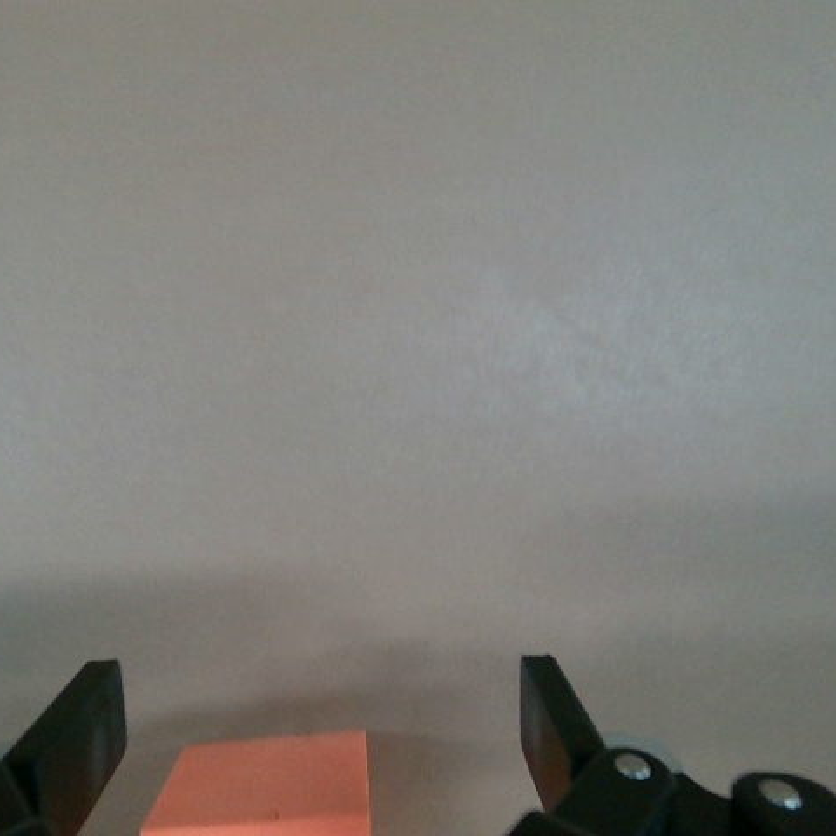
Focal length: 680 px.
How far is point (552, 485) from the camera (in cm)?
24.3
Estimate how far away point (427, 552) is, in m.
0.240
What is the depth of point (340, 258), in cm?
24.8
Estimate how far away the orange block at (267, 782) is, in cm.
20.5
